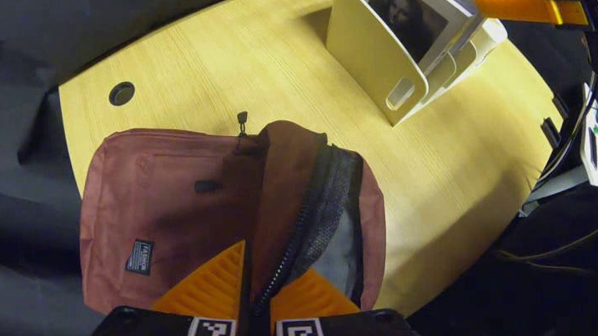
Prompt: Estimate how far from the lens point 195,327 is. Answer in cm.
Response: 6.5 cm from the camera.

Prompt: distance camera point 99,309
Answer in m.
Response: Close to 0.211 m.

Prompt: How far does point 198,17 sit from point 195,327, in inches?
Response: They're about 23.9 in apart.

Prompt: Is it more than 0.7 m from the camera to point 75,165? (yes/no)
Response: no

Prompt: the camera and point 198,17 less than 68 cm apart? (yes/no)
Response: yes

